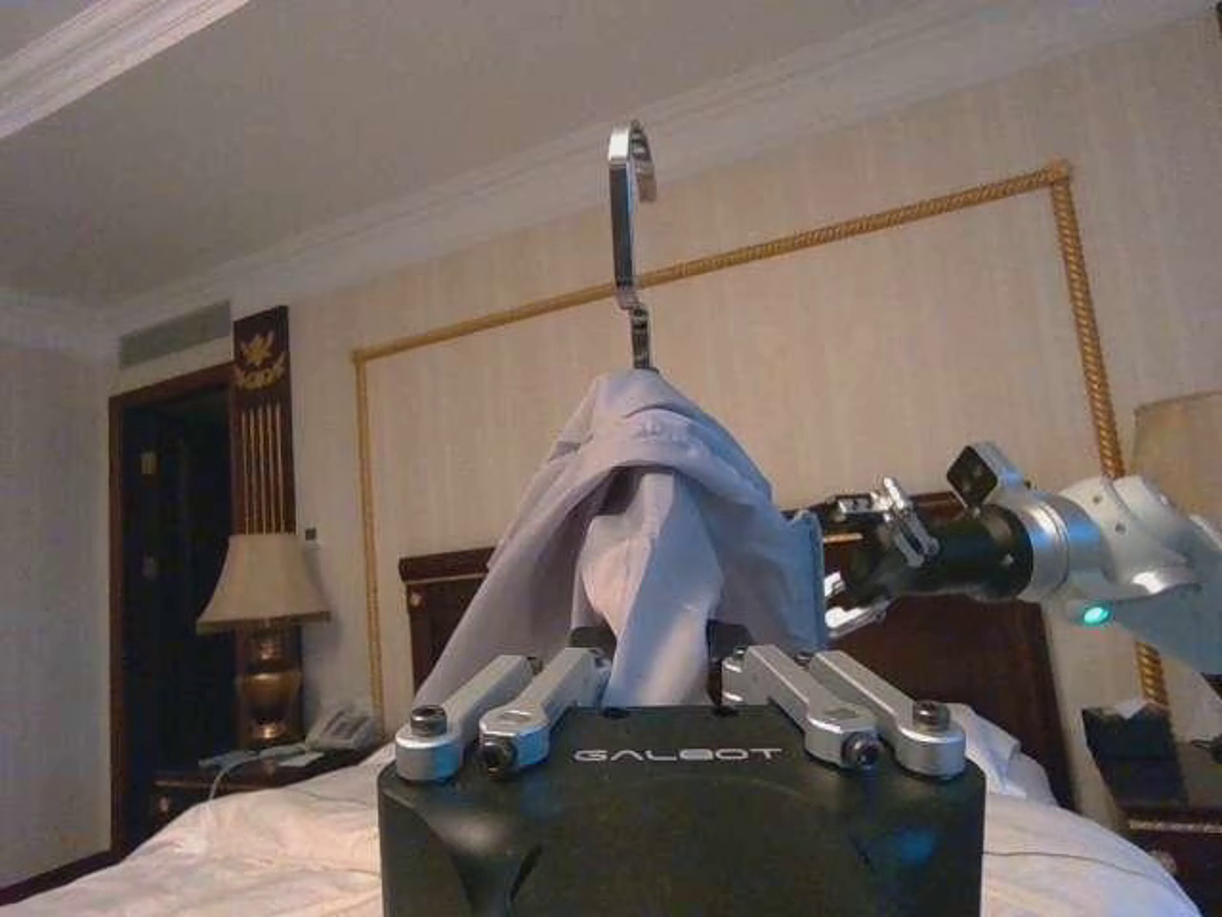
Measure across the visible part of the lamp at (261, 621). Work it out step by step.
Actual size ≈ 67.9 cm
Endpoints: (238, 721), (283, 534)
Size in the image = √((283 - 238)² + (721 - 534)²) = 192 px
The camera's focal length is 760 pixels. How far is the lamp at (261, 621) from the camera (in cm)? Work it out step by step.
Distance = focal length · actual size / size in the image = 760 · 67.9 / 192 = 268.8 cm
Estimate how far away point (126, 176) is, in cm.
246.1
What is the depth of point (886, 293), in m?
2.077
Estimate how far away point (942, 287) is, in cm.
201.5
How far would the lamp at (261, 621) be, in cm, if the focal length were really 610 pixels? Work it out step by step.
Distance = focal length · actual size / size in the image = 610 · 67.9 / 192 = 215.7 cm
